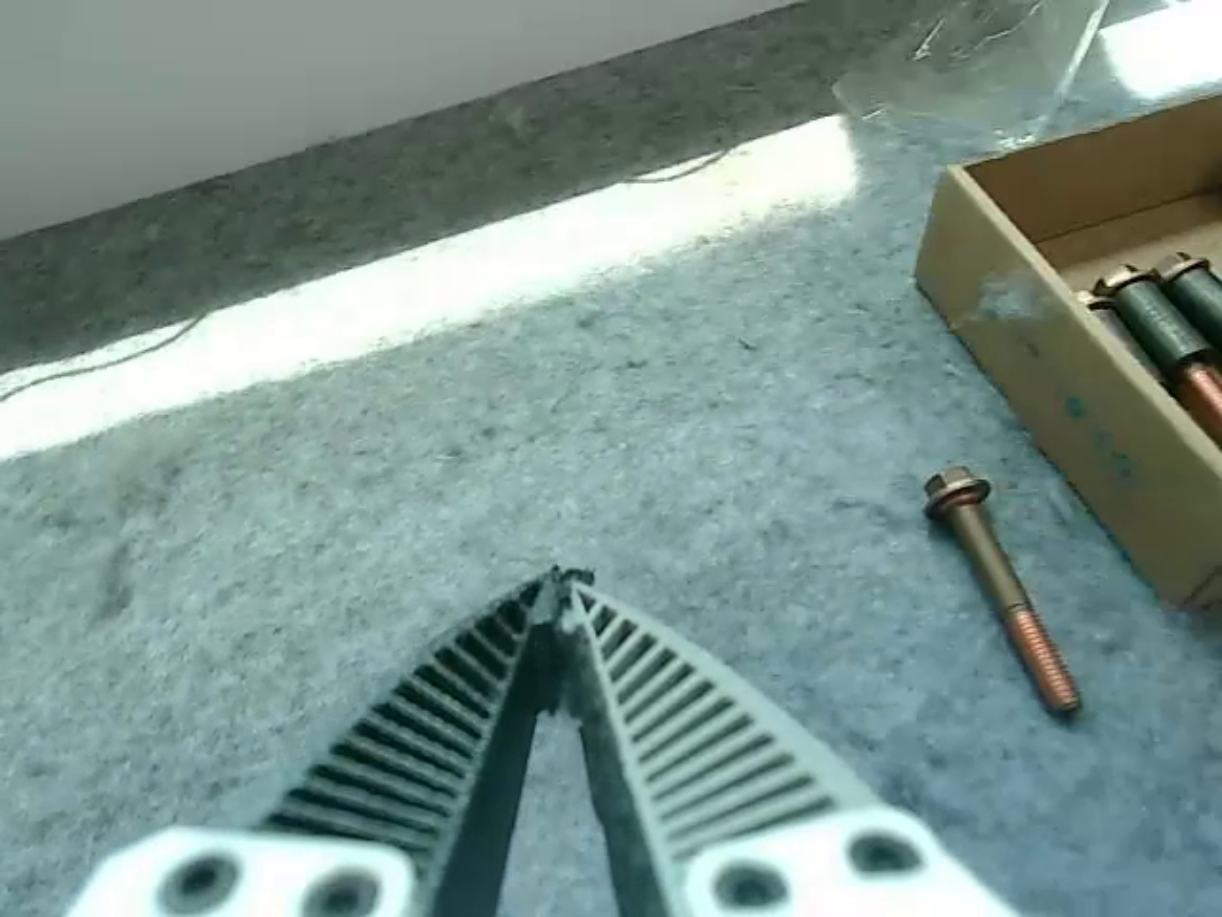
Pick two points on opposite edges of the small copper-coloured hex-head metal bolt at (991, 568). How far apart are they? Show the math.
True size ≈ 7.5 cm
Edges: (944, 472), (1065, 715)
Apparent size = √((1065 − 944)² + (715 − 472)²) = 271 px
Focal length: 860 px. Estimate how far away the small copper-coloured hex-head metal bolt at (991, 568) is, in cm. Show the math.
Distance = focal length × true size / apparent size = 860 × 7.5 / 271 = 23.8 cm
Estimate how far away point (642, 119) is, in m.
0.42
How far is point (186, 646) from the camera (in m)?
0.27
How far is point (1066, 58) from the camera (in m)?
0.39
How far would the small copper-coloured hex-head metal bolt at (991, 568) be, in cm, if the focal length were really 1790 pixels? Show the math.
Distance = focal length × true size / apparent size = 1790 × 7.5 / 271 = 49.5 cm
